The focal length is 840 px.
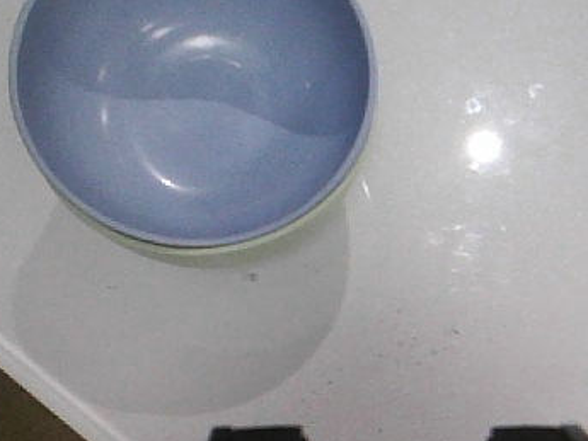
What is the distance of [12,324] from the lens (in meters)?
0.365

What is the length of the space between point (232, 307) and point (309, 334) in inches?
1.39

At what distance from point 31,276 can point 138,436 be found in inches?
3.43

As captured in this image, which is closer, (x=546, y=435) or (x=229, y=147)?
(x=546, y=435)

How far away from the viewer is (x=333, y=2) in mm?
341

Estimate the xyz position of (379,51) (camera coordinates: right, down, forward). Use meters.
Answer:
(0.042, -0.083, 0.417)

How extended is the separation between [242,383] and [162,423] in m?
0.035

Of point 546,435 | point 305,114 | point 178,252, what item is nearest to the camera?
point 546,435

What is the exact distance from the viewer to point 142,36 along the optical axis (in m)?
0.374

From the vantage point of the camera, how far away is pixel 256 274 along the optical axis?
36.7 centimetres

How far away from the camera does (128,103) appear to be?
1.229 feet

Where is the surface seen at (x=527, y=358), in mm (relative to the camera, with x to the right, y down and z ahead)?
(97, 58, 342)

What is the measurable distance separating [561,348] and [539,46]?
0.513 feet

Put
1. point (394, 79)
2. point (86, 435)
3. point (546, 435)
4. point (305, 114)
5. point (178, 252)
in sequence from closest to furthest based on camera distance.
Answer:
point (546, 435) < point (178, 252) < point (86, 435) < point (305, 114) < point (394, 79)

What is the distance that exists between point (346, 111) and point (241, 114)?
0.182 ft

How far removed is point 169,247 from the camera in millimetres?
314

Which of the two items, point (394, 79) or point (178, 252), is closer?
point (178, 252)

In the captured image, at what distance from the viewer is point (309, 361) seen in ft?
1.142

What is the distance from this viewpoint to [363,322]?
354mm

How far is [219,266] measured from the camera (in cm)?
37.0

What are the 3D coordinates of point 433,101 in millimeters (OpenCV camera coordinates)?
(67, -57, 402)

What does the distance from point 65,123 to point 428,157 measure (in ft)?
0.518
